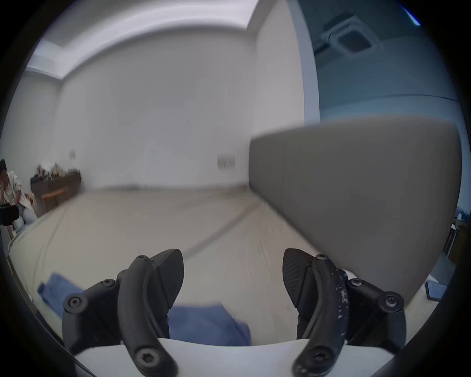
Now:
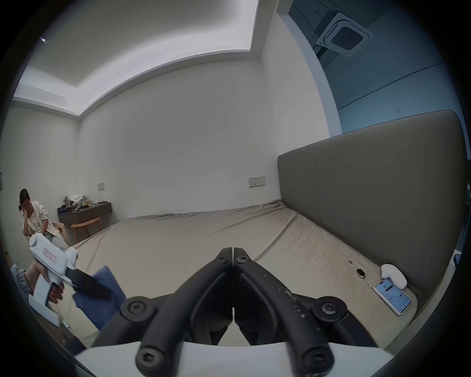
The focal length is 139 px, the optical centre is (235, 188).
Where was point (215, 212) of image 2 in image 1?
[179, 190]
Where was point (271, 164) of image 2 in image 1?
[243, 145]
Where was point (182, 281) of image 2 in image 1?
[130, 257]
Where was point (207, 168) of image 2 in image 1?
[177, 143]
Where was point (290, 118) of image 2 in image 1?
[270, 103]
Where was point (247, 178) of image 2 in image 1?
[216, 157]
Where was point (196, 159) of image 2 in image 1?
[167, 132]
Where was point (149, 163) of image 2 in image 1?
[120, 133]
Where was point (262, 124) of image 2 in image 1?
[241, 106]
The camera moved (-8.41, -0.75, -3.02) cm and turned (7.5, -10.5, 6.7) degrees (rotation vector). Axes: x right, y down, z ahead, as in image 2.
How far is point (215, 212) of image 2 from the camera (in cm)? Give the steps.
Same point in image 1: (179, 190)
Lens distortion: small
Without the rotation = (179, 190) rotated by (-7.5, 10.5, -6.7) degrees = (208, 213)
Disparity in x = 208 - 215 = -7 px, too small to triangulate
Depth by eye ~ 141.3 cm
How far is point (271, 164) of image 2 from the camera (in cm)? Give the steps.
Same point in image 1: (243, 145)
Lens distortion: small
Without the rotation = (243, 145) rotated by (-7.5, 10.5, -6.7) degrees = (264, 161)
Disparity in x = 264 - 271 = -7 px, too small to triangulate
Depth by eye ~ 147.3 cm
